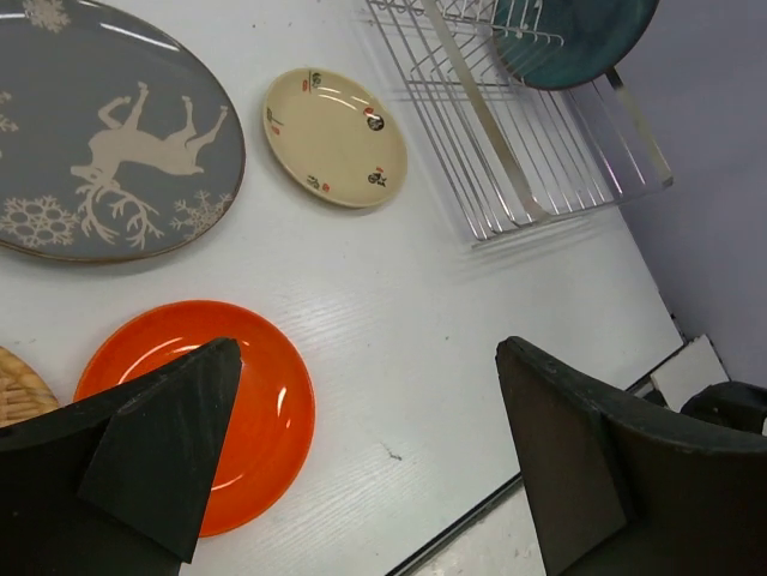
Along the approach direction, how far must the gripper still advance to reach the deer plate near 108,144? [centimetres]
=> 21.3 centimetres.
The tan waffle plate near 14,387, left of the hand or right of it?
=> Left.
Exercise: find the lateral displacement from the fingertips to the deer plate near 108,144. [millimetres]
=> Left 193 millimetres.
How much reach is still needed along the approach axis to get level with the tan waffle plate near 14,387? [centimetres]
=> 4.1 centimetres.
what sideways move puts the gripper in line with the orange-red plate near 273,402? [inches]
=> Left 3.0 inches.
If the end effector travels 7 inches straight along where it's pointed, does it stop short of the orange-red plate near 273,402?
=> No.
